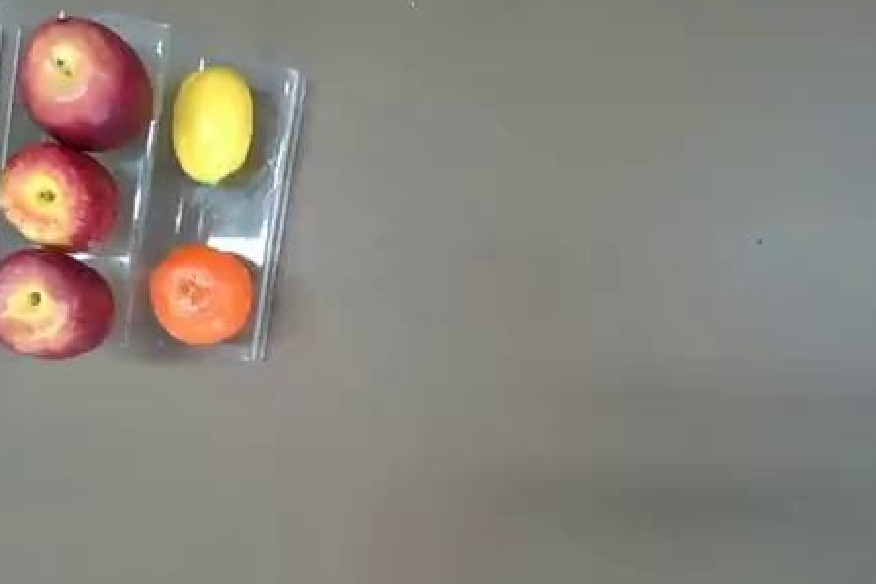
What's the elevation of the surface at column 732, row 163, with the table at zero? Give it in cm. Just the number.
0.0
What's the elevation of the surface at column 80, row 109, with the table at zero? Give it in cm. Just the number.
14.9
